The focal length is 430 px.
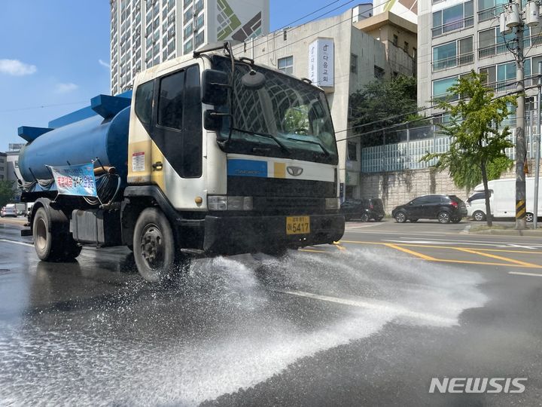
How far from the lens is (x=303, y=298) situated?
4.56 metres

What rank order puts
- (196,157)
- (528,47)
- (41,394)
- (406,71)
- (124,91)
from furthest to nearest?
(406,71), (528,47), (124,91), (196,157), (41,394)

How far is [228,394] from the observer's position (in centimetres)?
248

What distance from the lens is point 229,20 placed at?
214 ft

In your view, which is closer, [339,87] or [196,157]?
[196,157]

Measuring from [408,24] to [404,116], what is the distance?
1305cm

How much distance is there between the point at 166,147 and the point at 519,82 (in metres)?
16.5

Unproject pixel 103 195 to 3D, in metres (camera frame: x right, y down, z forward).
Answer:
(-2.42, -0.11, 6.14)

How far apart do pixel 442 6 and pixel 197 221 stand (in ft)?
117

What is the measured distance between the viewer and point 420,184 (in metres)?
29.9

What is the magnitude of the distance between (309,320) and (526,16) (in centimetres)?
1818

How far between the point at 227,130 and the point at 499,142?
56.1ft

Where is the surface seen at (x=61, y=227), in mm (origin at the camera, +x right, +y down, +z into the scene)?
(-3632, 424, 7375)

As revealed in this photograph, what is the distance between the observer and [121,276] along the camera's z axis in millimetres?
6137

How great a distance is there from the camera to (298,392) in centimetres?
250

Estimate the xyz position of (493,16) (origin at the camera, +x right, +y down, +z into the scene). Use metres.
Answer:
(15.72, -13.17, 30.09)

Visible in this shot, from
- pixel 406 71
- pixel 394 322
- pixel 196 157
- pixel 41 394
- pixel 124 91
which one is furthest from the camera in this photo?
pixel 406 71

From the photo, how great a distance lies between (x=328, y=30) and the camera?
32.2 meters

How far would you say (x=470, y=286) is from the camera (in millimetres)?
5199

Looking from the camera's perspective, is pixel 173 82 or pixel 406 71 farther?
pixel 406 71

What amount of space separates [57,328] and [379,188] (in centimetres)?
3039

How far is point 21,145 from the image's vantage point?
939cm

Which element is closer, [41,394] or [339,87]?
[41,394]
